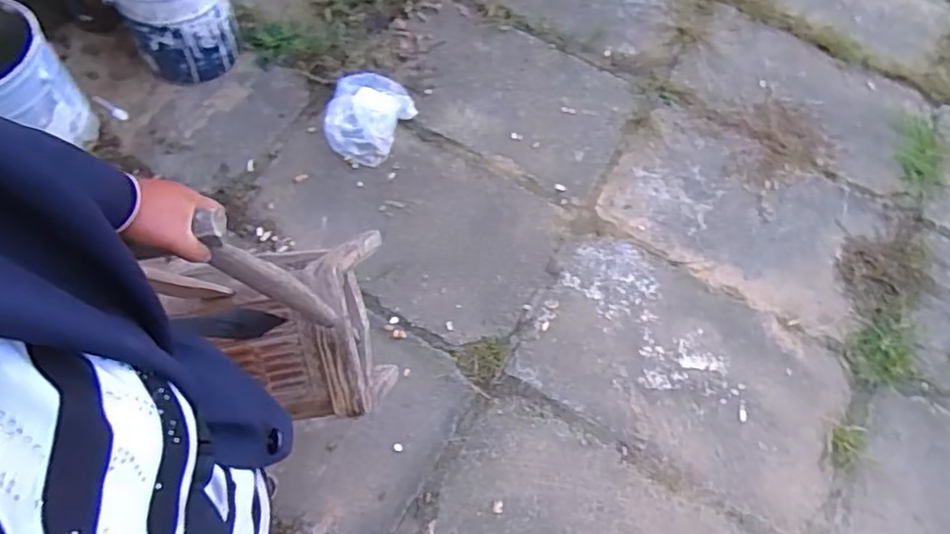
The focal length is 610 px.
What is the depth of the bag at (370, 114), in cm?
176.4
